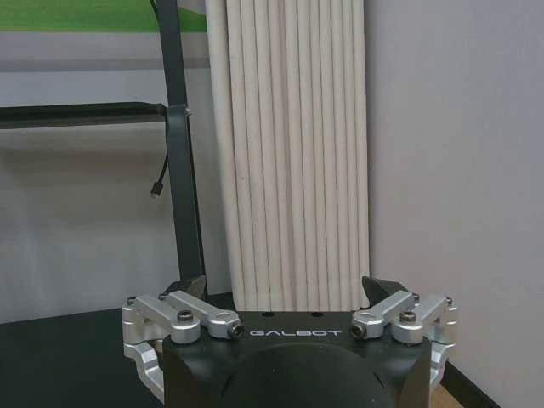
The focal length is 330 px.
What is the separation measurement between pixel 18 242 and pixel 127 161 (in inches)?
13.44

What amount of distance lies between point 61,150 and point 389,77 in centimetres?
80.4

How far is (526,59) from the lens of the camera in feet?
1.51

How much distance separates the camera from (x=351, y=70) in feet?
2.55

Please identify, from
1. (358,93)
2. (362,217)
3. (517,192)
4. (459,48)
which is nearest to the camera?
(517,192)

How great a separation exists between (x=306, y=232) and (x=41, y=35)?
771 mm

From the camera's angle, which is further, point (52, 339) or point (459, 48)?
point (52, 339)

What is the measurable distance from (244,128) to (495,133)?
481mm

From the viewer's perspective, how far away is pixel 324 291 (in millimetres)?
880

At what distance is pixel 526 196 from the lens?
0.48m

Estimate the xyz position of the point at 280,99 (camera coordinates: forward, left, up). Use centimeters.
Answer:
(76.2, -3.0, 24.5)

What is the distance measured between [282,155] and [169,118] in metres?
0.28

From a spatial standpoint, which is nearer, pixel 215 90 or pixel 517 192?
pixel 517 192

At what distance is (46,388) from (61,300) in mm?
319

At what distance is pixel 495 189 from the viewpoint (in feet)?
1.74

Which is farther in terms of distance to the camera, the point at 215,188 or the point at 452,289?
the point at 215,188

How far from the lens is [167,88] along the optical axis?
0.71 m

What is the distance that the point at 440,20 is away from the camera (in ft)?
1.95

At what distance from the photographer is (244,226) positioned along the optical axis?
2.631 feet

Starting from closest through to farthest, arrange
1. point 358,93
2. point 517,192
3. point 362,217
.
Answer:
point 517,192
point 358,93
point 362,217

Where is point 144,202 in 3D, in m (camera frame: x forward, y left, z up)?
(0.885, 0.326, 0.010)

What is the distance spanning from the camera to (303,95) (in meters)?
0.77

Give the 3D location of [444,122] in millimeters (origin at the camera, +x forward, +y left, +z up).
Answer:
(617, -332, 157)
